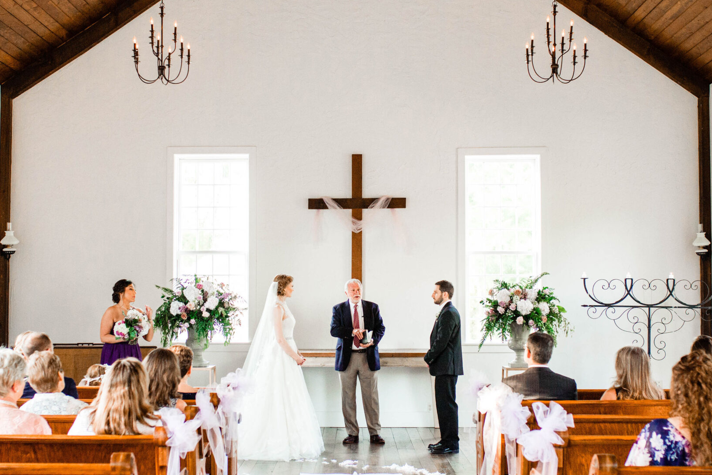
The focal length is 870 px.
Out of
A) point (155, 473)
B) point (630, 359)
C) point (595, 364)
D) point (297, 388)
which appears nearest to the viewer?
point (155, 473)

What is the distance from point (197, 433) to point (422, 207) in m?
4.98

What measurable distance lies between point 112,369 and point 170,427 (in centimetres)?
36

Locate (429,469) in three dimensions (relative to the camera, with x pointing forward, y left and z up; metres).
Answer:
(6.53, -0.55, -1.75)

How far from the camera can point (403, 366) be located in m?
8.45

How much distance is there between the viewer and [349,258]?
886 cm

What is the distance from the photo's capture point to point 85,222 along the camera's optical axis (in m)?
8.90

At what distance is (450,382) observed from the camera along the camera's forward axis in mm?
7341

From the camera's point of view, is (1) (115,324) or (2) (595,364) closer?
(1) (115,324)

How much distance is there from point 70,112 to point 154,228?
4.83 feet

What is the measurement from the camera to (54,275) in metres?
8.86

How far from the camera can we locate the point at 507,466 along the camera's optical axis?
4942 mm

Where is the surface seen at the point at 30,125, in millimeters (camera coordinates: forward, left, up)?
(8959, 3354, 1158)

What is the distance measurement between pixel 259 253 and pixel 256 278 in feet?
0.83

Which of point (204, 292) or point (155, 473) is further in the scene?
point (204, 292)

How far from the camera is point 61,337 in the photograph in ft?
28.9

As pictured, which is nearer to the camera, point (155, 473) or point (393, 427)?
point (155, 473)

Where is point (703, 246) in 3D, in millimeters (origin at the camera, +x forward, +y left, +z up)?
(8633, -3459, -90)

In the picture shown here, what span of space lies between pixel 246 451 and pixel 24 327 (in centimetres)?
315

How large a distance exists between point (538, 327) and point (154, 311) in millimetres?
3799

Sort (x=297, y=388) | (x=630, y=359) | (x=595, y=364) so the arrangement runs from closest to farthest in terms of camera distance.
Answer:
(x=630, y=359) → (x=297, y=388) → (x=595, y=364)

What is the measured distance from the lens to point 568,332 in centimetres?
871

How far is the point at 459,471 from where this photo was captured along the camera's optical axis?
21.4 ft
